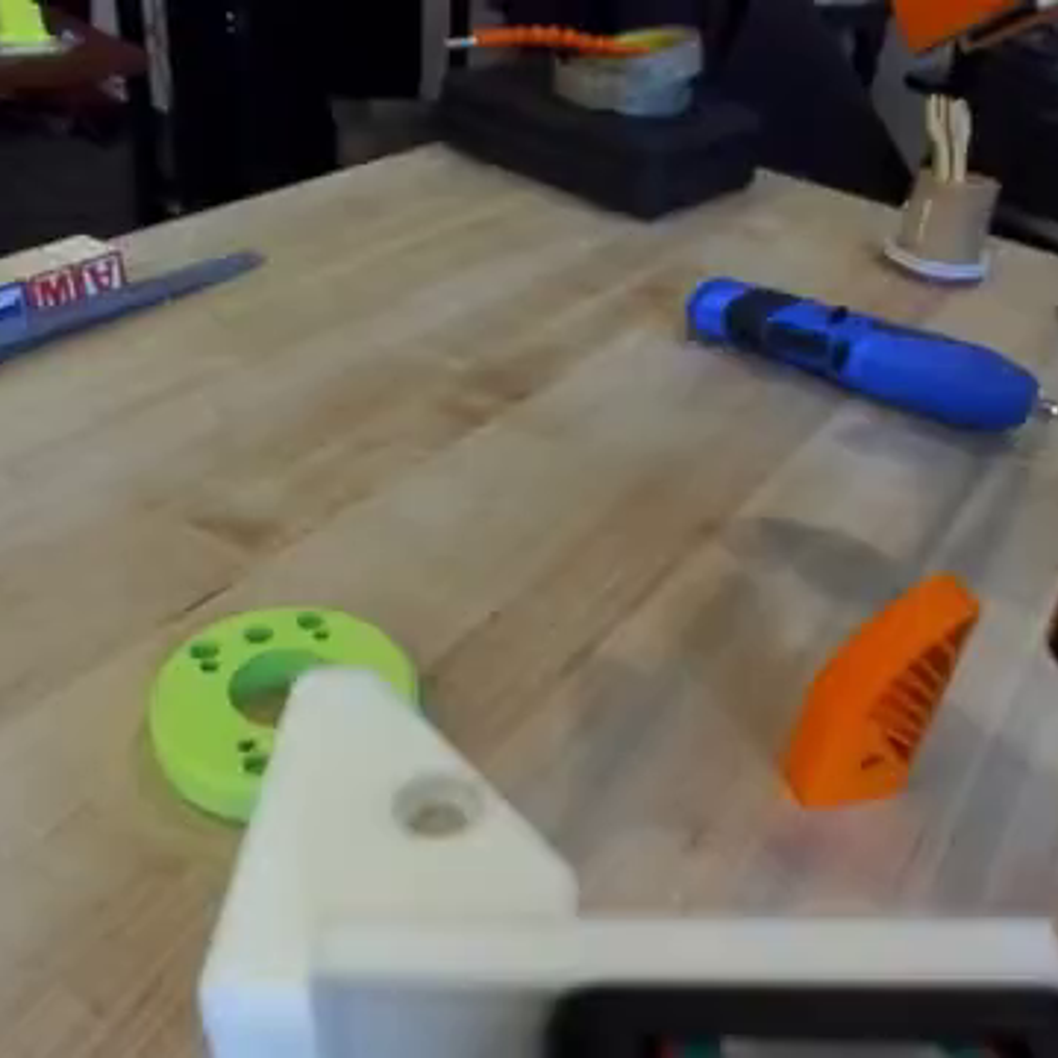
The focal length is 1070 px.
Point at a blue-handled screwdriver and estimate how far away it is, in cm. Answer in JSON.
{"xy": [927, 371], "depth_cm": 59.2}
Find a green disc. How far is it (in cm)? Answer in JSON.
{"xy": [230, 671], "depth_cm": 36.7}
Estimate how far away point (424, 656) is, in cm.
41.1
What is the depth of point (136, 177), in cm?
248.7
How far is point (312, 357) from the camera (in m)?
0.595
